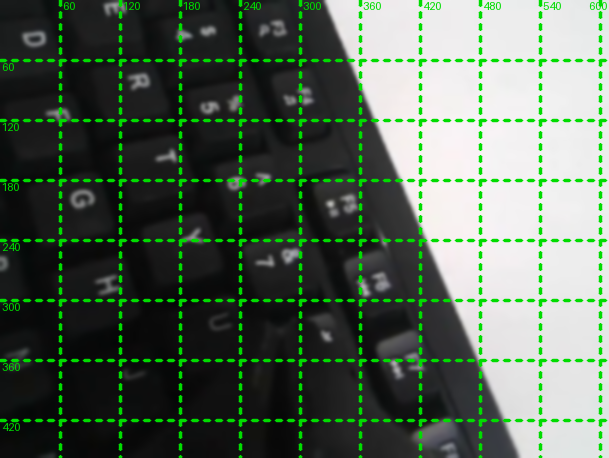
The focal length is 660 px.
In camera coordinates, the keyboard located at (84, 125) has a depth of 13.9 centimeters.
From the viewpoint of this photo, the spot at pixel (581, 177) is 21.3 centimeters away.
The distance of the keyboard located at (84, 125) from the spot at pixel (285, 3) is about 6.0 centimeters.
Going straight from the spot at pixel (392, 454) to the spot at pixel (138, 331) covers 7.0 centimeters.
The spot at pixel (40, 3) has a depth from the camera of 14.4 centimeters.
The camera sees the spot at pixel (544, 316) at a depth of 19.2 centimeters.
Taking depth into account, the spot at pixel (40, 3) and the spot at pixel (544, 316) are 15.4 centimeters apart.
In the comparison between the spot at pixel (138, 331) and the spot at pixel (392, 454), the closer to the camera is the spot at pixel (392, 454).
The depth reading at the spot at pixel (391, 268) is 15.0 centimeters.
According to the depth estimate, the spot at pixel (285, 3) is 16.4 centimeters from the camera.
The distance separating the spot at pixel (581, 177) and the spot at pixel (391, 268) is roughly 9.6 centimeters.
